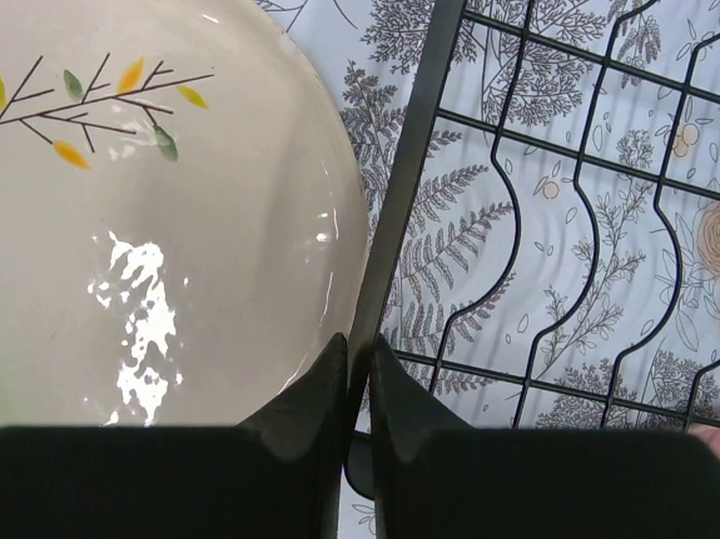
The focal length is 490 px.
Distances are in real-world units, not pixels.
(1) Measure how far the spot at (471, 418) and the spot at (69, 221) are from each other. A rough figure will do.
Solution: 0.16 metres.
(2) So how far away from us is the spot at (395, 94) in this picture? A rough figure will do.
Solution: 0.20 metres.
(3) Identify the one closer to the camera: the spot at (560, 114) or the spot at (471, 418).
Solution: The spot at (471, 418).
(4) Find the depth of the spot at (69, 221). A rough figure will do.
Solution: 0.17 metres.
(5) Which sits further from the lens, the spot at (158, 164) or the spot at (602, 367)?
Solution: The spot at (602, 367).
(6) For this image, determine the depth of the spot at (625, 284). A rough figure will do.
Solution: 0.22 metres.
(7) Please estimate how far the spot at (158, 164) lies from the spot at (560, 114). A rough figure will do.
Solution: 0.16 metres.
